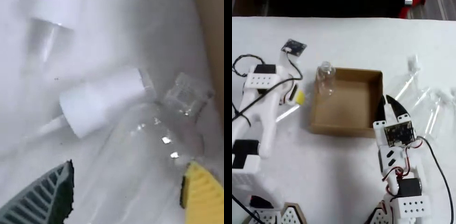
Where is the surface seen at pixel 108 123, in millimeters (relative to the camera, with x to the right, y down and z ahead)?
(-2, 6, 166)

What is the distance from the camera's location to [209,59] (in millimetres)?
156

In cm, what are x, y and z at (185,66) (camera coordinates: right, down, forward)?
(3.7, -2.3, 15.9)

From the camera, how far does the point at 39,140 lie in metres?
0.170

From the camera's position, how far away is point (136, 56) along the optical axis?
160 mm

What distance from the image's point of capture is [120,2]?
156 mm

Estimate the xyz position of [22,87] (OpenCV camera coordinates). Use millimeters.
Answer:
(-48, -13, 166)

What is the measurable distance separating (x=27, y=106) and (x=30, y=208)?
79 mm

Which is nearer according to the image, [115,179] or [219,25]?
[219,25]

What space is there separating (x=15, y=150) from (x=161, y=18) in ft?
0.343

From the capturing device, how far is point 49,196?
0.106 metres

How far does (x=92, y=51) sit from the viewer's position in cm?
16.1

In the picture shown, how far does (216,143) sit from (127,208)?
60 mm

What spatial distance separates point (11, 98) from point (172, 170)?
0.312ft

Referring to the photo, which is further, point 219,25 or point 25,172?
point 25,172

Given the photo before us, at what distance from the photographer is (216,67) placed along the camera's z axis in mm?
144

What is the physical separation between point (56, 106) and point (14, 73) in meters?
0.028

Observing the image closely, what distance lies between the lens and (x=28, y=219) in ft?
0.310

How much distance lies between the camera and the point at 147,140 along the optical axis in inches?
6.57

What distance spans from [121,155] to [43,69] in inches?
2.44
